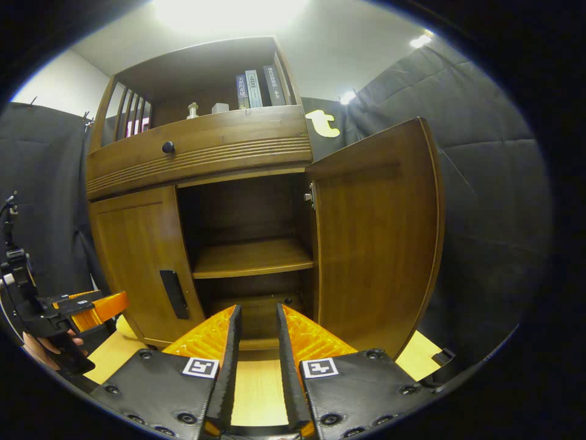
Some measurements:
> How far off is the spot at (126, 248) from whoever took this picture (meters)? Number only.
0.307
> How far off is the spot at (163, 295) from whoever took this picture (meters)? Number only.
0.339
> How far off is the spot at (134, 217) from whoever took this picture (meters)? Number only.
0.304
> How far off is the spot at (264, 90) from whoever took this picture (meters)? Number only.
0.434
